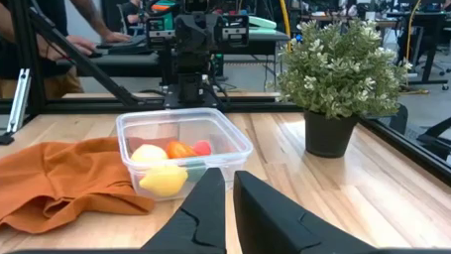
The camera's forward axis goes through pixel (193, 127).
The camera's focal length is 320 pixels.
**Provide the 3D position vector of the yellow lemon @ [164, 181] in the camera's frame, axes x right, y down, z forward, in centimeters.**
[-3.2, 6.3, 39.2]

